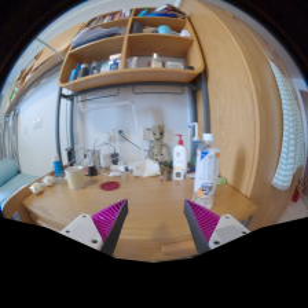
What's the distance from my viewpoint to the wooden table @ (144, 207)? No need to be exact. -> about 33 centimetres
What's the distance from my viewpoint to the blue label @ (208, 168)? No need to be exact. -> about 25 centimetres
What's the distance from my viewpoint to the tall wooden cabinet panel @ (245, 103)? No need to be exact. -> about 29 centimetres
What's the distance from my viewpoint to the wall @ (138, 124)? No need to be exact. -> about 75 centimetres
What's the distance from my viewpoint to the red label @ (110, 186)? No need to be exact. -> about 46 centimetres
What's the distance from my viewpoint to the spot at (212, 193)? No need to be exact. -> about 27 centimetres
